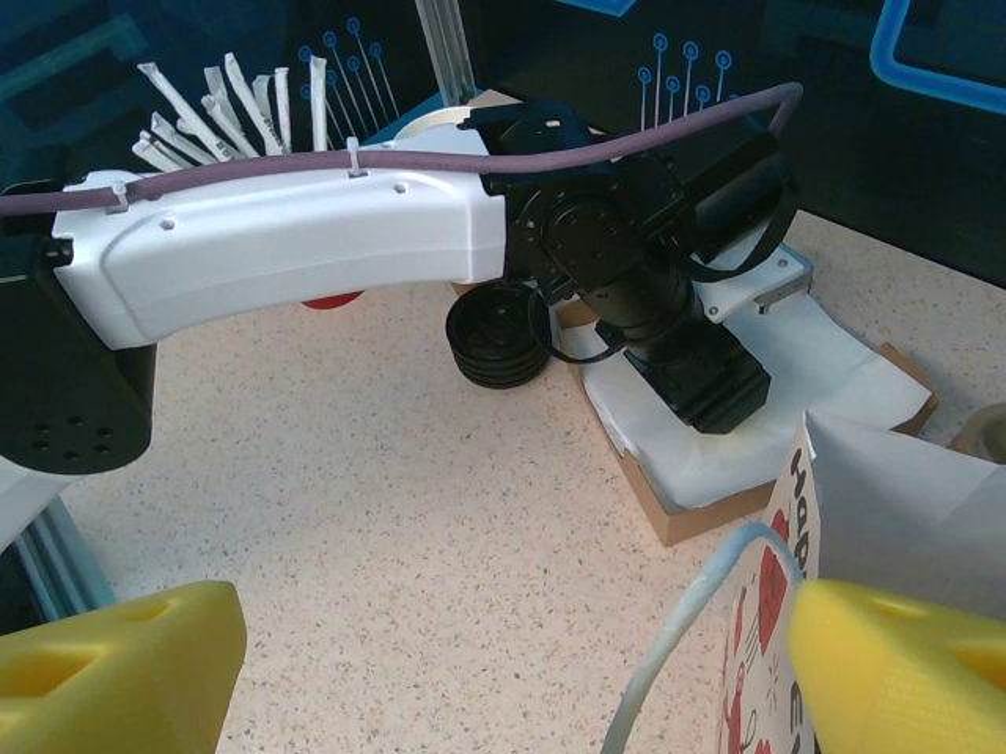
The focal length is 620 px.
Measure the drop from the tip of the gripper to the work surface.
~35.4 cm
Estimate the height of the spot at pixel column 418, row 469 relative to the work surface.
~0.0 cm
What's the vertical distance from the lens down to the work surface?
~44.9 cm
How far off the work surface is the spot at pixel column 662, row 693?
~0.0 cm
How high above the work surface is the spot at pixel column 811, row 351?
~3.2 cm
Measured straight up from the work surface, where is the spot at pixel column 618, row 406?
~3.0 cm
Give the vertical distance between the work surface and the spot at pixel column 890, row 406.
~4.2 cm
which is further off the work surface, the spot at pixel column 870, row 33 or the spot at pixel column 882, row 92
The spot at pixel column 870, row 33
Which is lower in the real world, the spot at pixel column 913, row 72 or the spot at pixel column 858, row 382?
The spot at pixel column 858, row 382
